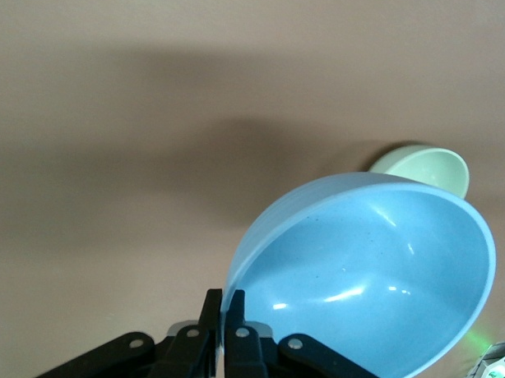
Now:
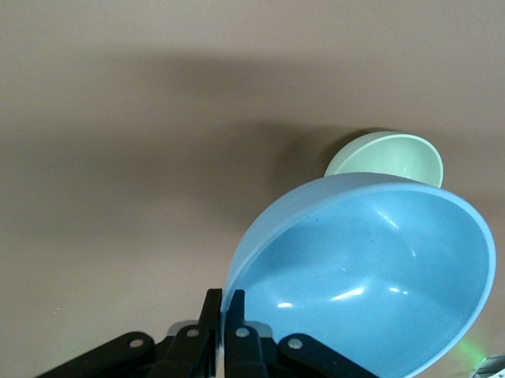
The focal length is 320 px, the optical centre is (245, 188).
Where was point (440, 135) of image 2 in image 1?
[461, 146]
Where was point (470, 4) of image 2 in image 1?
[493, 32]
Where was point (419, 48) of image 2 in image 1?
[447, 70]
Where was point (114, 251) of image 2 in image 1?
[166, 258]
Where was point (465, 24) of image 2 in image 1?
[488, 49]
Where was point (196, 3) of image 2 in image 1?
[259, 36]
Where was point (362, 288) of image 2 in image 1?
moved
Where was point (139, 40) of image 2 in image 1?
[206, 69]
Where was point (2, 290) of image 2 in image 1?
[60, 297]
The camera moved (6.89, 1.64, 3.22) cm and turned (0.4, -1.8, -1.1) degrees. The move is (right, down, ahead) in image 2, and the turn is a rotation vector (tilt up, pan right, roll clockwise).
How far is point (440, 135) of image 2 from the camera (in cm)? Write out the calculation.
Match in image 1: (461, 146)
Lens distortion: small
Without the rotation = (461, 146) rotated by (-0.4, 1.8, 1.1) degrees = (477, 152)
Parallax in x = 477 - 440 = 37 px
Pixels from centre = 477 - 245 = 232 px
Depth = (focal length * move right - pixels from centre * move ahead) / parallax = (320 * 6.89 - 232 * 3.22) / 37 = (2204.8 - 747.04) / 37 = 1457.76 / 37 = 39.4 cm
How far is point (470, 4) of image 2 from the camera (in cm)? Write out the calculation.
Match in image 1: (493, 32)
Lens distortion: small
Without the rotation = (493, 32) rotated by (-0.4, 1.8, 1.1) degrees = (512, 36)
Parallax in x = 512 - 470 = 42 px
Pixels from centre = 512 - 245 = 267 px
Depth = (focal length * move right - pixels from centre * move ahead) / parallax = (320 * 6.89 - 267 * 3.22) / 42 = (2204.8 - 859.74) / 42 = 1345.06 / 42 = 32.0 cm
